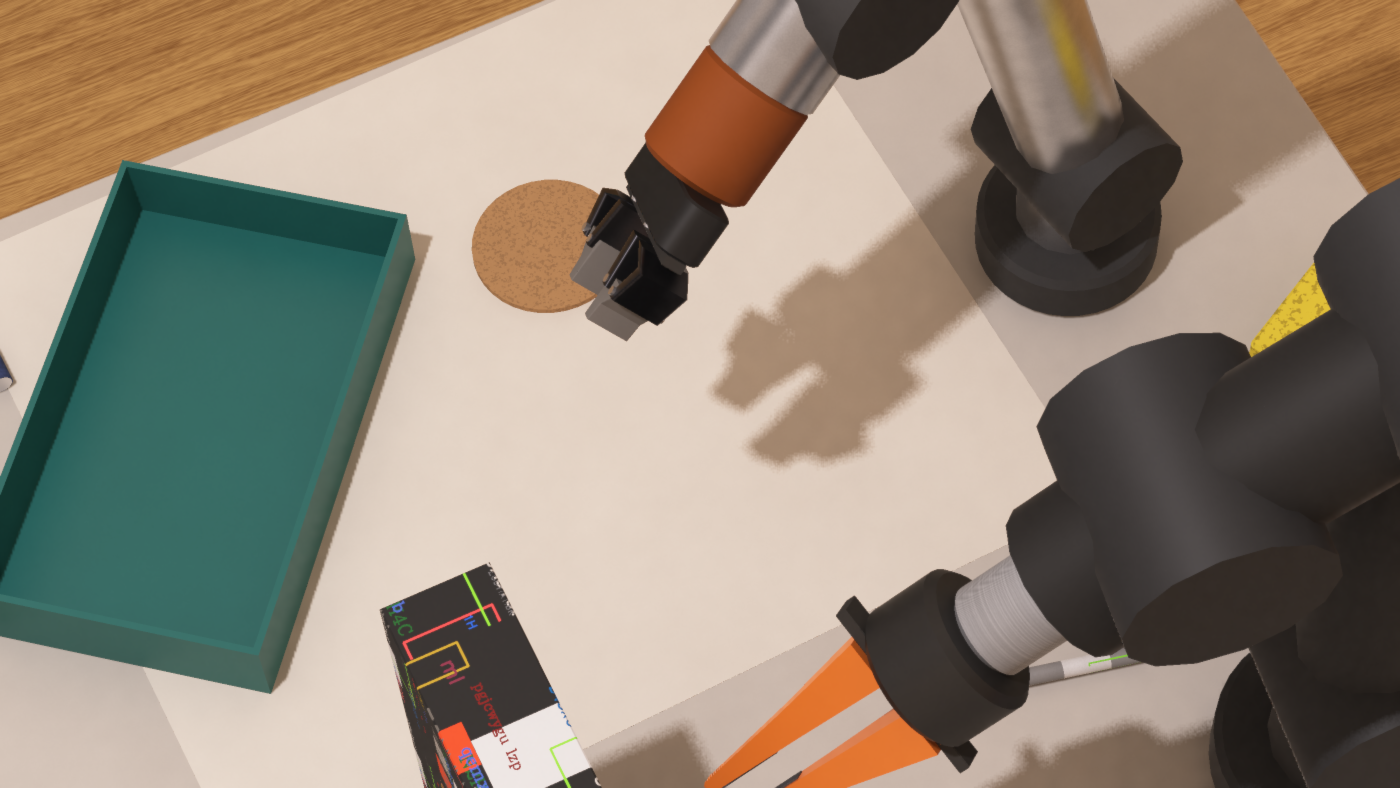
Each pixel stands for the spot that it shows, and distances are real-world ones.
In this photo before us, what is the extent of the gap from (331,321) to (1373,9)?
150.1cm

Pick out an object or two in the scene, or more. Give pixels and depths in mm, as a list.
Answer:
- tray (196, 423): 1940 mm

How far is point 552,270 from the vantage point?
6.498 ft

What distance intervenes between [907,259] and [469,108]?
0.274m

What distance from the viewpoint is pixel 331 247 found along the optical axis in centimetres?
199.4

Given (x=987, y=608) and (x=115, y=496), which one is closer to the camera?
(x=987, y=608)

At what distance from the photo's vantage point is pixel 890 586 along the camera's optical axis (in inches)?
74.03

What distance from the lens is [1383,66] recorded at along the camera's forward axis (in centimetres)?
315.8

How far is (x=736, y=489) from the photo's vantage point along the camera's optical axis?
1.912m

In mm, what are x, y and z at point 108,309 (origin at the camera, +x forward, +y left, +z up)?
(1978, 334, 48)

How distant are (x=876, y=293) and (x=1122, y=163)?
187 mm

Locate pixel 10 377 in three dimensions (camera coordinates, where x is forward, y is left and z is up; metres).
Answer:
(1.950, 0.383, 0.009)

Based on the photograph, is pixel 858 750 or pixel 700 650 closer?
pixel 858 750

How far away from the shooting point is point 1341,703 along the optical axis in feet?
5.467

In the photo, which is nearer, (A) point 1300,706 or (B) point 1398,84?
(A) point 1300,706

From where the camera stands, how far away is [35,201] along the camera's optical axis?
313.2 centimetres

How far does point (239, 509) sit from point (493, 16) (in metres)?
1.368

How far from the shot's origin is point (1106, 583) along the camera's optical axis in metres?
1.485
